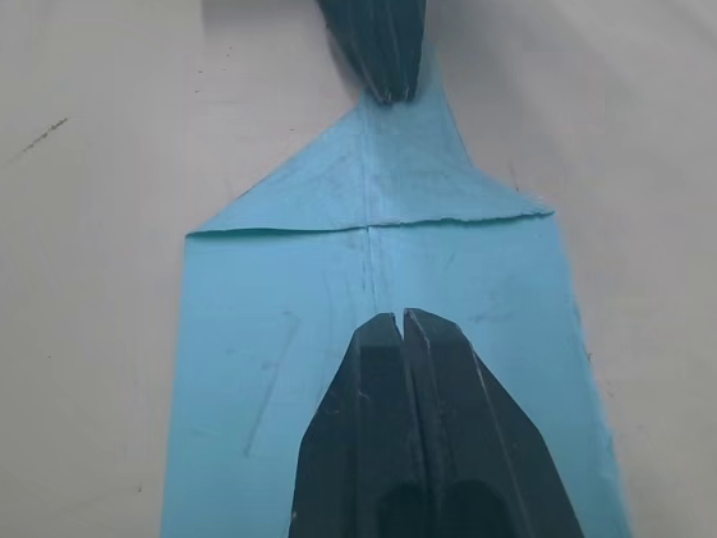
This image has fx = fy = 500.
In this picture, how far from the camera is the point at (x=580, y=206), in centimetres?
12.9 cm.
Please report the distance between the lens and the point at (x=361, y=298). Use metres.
0.112 m.
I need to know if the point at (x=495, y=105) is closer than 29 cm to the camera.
Yes.
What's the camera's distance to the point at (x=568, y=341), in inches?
4.1 in.
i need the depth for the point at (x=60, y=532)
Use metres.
0.092 m.
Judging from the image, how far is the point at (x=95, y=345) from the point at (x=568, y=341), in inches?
4.1 in.
